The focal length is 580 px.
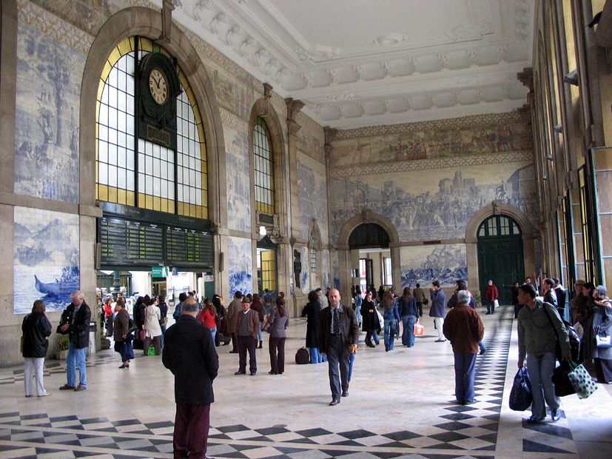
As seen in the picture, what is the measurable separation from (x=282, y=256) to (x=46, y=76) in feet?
46.7

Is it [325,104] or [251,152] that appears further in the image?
[325,104]

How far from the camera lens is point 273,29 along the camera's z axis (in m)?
22.0

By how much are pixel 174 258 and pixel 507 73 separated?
16.9 meters

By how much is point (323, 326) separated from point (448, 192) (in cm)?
2389

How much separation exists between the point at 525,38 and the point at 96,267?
17964 mm

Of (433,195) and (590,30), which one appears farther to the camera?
(433,195)

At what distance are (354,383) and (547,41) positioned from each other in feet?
37.0

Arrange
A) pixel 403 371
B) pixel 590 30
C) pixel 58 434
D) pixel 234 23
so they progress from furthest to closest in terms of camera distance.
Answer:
pixel 234 23, pixel 403 371, pixel 590 30, pixel 58 434

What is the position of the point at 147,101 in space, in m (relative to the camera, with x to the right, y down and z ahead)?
(-4.60, -3.73, 16.89)

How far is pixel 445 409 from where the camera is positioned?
7098 millimetres

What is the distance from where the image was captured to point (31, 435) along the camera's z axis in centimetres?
638

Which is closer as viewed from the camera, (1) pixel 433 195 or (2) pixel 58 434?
(2) pixel 58 434

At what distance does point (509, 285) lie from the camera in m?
29.4

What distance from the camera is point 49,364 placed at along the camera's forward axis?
39.7 ft

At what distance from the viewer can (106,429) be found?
6555 millimetres

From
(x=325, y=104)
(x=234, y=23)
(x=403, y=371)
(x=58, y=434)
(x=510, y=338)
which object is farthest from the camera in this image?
(x=325, y=104)

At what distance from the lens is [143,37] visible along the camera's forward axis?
17.0m

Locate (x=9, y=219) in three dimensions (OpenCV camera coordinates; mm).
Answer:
(-6001, -202, 11750)

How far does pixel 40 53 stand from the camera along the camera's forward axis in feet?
42.2

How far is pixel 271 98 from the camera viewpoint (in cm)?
2545

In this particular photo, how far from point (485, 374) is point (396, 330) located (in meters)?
4.24

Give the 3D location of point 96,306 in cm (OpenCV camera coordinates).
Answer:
(-497, 182, 1379)
